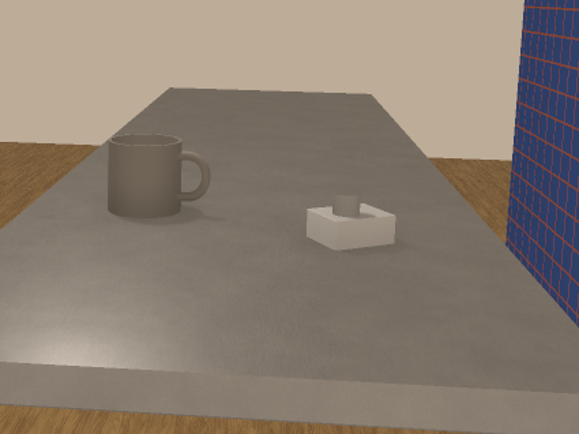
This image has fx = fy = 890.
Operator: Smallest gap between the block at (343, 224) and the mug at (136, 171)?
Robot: about 12.1 cm
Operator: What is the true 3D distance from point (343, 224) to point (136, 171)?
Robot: about 23.1 cm
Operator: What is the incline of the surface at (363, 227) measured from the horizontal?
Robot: about 89°
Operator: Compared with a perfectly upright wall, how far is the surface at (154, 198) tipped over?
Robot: about 0°
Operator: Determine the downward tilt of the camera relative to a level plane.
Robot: about 14°
